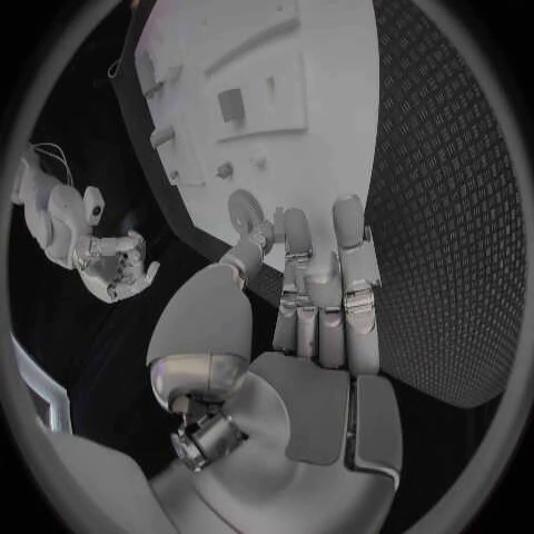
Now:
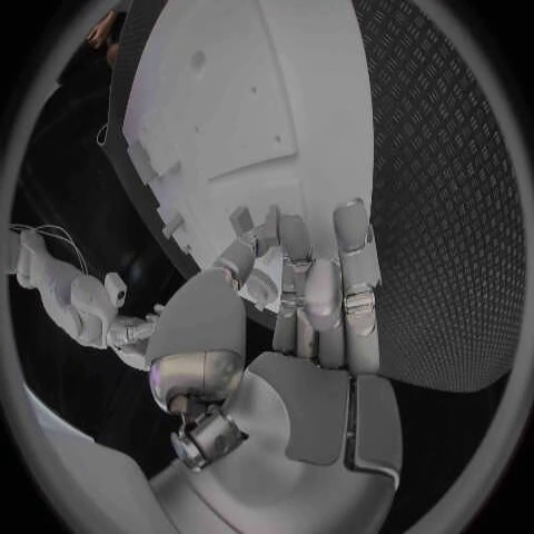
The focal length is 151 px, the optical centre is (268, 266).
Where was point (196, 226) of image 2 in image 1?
[186, 141]
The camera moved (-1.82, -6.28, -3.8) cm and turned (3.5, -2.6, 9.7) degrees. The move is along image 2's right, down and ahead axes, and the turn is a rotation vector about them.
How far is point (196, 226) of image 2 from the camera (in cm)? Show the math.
In image 1: (186, 141)
Lens distortion: too large to triangulate
Depth ≈ 22.7 cm
